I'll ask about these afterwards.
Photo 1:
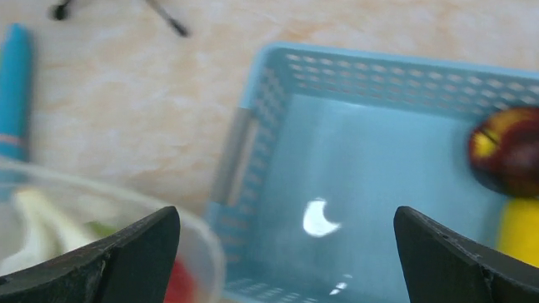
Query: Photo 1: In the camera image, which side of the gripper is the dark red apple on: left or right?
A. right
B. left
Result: A.
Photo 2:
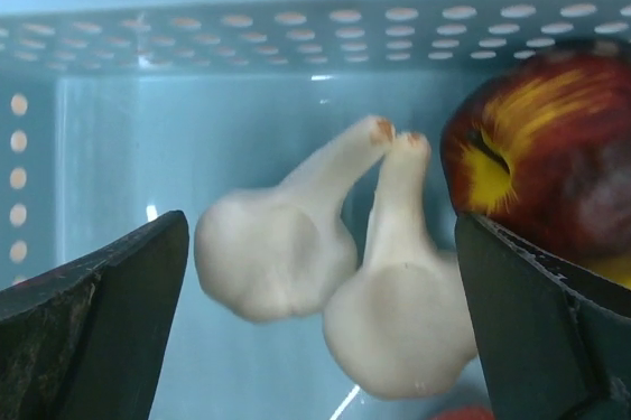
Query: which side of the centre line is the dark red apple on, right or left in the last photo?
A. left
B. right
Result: B.
